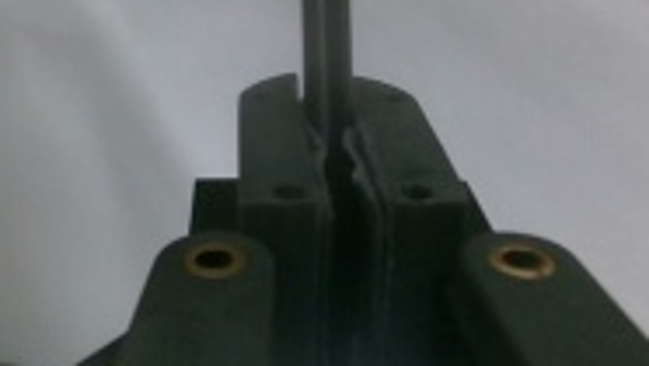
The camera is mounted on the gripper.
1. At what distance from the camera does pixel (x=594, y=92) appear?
23.6 centimetres
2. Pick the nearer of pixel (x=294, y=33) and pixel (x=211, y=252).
pixel (x=211, y=252)
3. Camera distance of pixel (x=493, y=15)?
26.5 centimetres
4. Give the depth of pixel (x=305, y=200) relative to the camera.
7.7 centimetres
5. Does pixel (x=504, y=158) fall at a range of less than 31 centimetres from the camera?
yes
